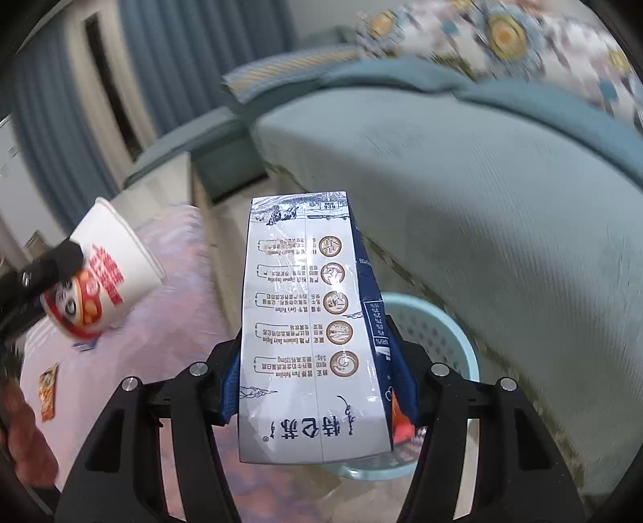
straight-line distance the light blue perforated plastic basket seen at x=438, y=322 to the blue-grey sofa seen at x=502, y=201 (centimetres):
20
deeper of the tall white-and-navy milk carton and the blue-grey sofa:
blue-grey sofa
true width of the tall white-and-navy milk carton (centimetres):
6
